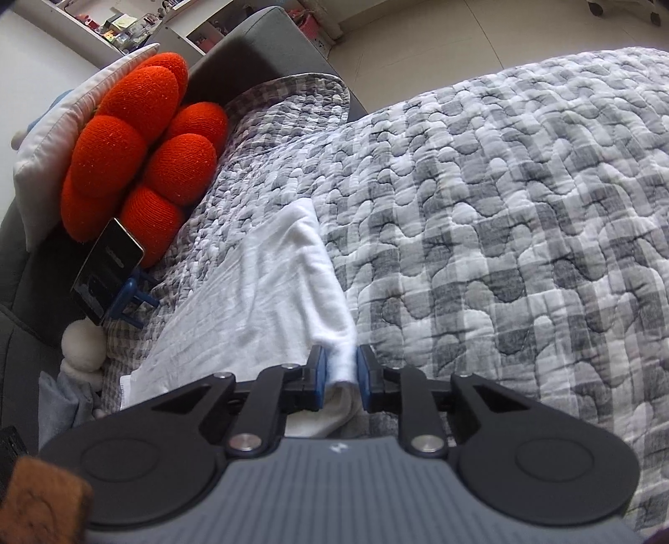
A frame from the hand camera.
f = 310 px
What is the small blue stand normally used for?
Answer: Holding up a phone
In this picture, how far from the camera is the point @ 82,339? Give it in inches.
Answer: Looks like 17.7 inches.
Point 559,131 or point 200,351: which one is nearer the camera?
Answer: Point 559,131, by the look of it.
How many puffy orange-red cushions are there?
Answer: One
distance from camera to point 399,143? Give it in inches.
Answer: The camera is 8.8 inches from point 399,143.
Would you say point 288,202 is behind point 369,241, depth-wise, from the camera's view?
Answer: Yes
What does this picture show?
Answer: A black gripper is closed around a folded white cloth on a grey and white checked quilted cover, with a puffy orange-red cushion and a white pillow nearby.
